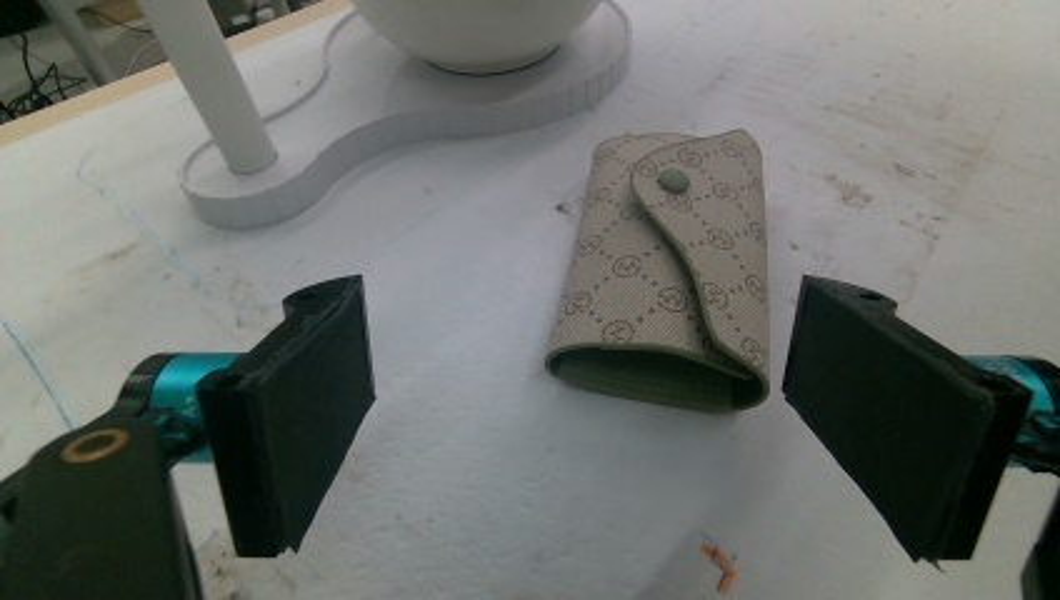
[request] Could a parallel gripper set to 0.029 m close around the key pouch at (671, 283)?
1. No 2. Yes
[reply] 1
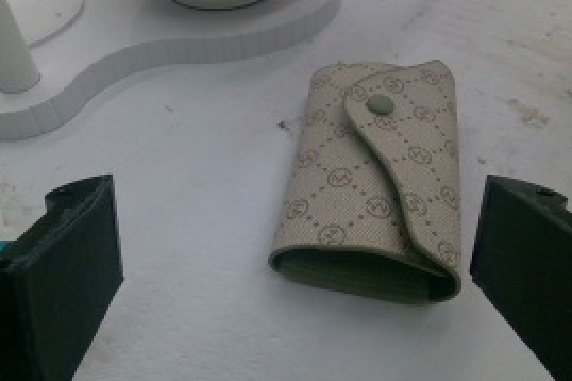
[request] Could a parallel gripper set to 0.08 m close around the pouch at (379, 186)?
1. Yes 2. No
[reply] 1
